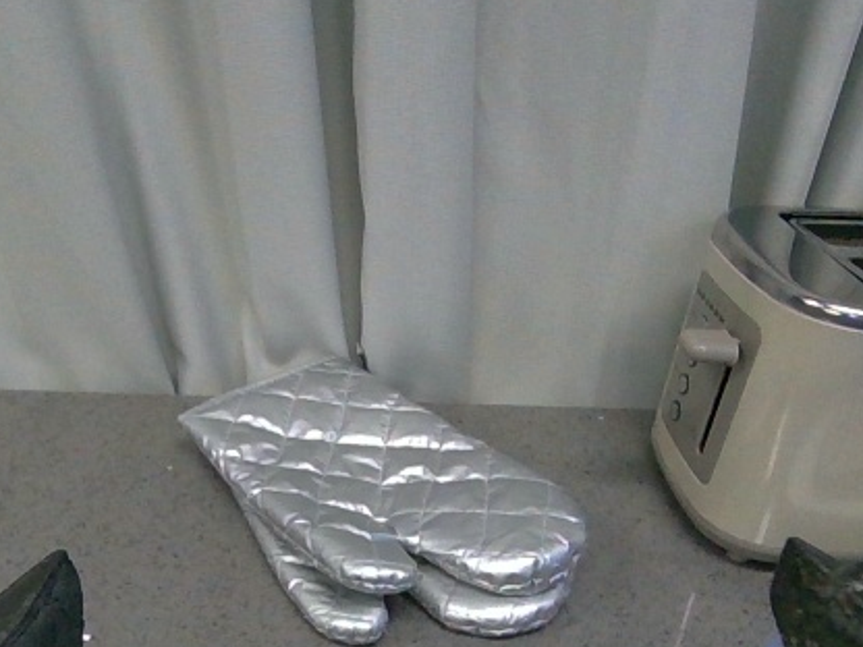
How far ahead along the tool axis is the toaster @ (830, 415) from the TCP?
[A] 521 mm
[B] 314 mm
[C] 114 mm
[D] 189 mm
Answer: B
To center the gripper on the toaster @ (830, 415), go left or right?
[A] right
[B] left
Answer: A
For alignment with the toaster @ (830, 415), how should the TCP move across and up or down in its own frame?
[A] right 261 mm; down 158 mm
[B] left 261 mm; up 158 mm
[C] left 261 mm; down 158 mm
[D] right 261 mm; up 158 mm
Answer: A
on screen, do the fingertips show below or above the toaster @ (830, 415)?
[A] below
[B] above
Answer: A
